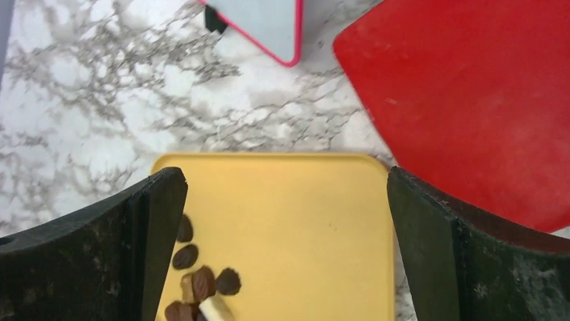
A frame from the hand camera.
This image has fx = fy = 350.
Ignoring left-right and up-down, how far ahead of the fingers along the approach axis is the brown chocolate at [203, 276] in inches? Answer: 1.8
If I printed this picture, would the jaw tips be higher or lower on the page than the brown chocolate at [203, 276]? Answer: Higher.
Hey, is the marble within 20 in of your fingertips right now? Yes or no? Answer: Yes.
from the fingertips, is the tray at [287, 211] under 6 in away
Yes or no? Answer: No.
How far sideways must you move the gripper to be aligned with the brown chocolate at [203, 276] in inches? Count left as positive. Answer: 4.0
